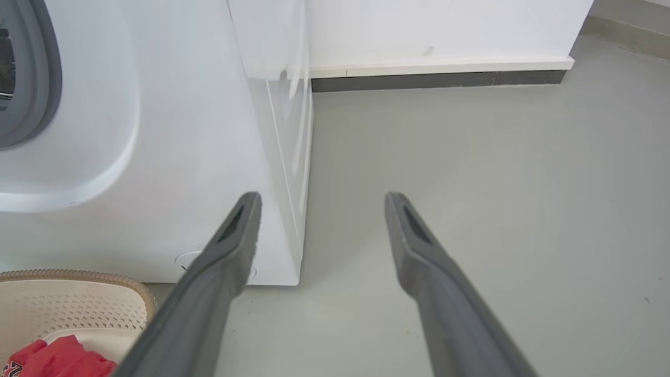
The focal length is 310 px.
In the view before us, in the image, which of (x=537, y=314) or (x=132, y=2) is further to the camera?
(x=537, y=314)

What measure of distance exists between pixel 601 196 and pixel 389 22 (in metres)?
0.589

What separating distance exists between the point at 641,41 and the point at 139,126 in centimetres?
141.0

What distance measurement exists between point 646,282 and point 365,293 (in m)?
0.455

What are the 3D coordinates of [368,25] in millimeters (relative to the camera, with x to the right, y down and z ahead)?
(82, -402, 765)

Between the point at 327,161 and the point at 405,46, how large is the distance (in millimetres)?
367

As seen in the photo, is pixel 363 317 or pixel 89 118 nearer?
pixel 89 118

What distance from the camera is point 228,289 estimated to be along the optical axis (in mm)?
80

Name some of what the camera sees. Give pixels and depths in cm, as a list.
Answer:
- basket (38, 307): 41.5 cm
- washer (166, 116): 24.1 cm
- dark skirting (433, 78): 85.6 cm

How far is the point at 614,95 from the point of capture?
83.0cm

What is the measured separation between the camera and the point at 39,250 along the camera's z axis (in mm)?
416

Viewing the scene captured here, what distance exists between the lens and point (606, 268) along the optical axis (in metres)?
0.527

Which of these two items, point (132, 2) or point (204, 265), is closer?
point (204, 265)

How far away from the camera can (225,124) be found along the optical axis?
249 mm

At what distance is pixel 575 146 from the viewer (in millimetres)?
716

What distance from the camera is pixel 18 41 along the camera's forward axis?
0.207 meters

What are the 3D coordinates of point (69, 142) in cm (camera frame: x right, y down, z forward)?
(-26.4, -4.6, 29.0)

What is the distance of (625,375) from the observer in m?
0.425
